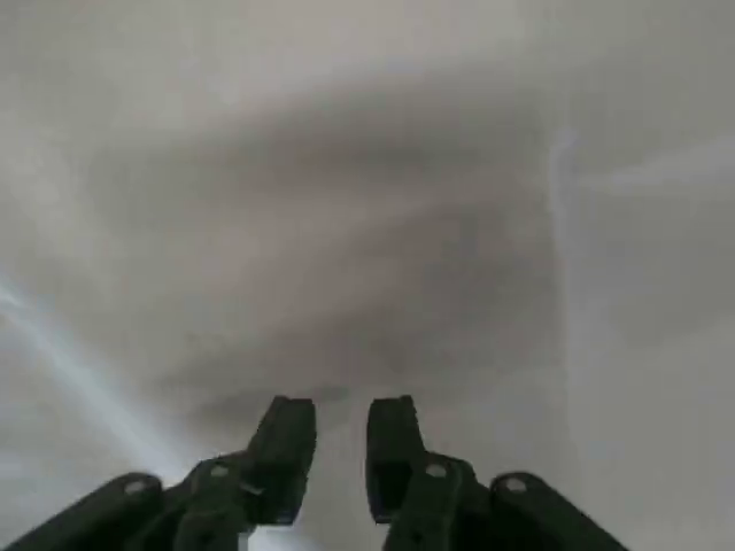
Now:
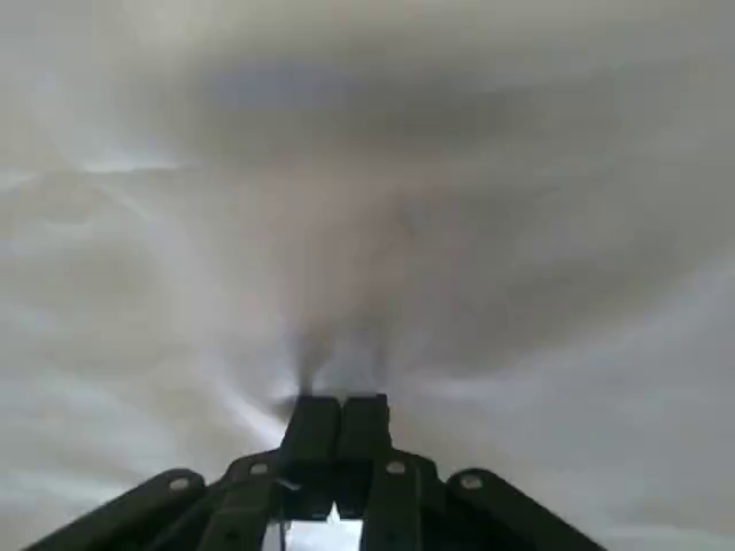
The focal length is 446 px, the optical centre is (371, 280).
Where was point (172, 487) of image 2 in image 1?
on the gripper
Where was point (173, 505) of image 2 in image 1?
on the gripper
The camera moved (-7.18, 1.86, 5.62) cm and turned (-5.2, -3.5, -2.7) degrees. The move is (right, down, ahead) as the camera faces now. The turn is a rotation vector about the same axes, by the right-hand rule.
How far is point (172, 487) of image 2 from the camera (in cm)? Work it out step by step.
In image 1: it moves with the camera, so can't triangulate
Depth ≈ 9.6 cm
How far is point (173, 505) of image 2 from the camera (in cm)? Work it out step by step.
In image 1: it moves with the camera, so can't triangulate
Depth ≈ 9.3 cm
